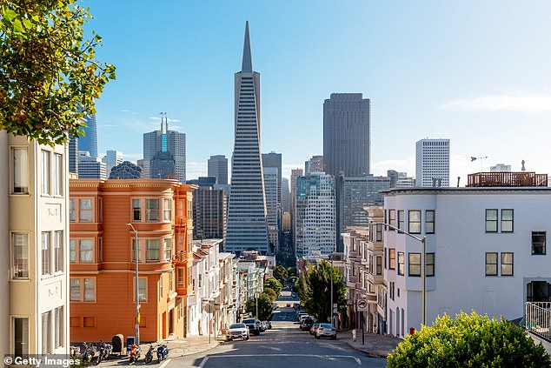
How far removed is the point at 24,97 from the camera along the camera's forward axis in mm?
12453

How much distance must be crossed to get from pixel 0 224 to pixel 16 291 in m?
2.15

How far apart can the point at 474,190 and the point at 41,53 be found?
33.7m

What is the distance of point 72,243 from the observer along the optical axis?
38438mm

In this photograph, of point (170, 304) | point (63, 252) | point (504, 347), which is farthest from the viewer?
point (170, 304)

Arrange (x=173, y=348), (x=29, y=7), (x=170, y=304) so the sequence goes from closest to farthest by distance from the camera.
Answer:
1. (x=29, y=7)
2. (x=173, y=348)
3. (x=170, y=304)

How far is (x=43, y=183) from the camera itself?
1861 cm

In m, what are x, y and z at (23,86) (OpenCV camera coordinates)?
(-5.52, -2.13, 12.33)

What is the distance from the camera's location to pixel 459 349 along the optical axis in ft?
56.5

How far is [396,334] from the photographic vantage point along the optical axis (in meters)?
43.0

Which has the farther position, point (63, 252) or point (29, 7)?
point (63, 252)

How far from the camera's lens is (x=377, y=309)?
173 ft

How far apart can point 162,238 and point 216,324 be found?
1109 inches

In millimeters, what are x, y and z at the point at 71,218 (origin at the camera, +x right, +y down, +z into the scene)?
(-13851, 2363, 38312)

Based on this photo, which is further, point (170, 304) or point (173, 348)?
point (170, 304)

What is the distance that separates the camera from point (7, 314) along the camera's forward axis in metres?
17.3

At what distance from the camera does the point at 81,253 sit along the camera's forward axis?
38.5 metres

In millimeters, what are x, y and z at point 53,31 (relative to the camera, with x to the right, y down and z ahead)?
(-4859, -3328, 12336)

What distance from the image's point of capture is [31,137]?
12992 mm

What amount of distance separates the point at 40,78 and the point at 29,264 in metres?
7.50

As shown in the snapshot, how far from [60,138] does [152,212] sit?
87.5 ft

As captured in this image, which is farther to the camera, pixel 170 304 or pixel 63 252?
pixel 170 304

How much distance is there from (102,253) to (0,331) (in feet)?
74.4
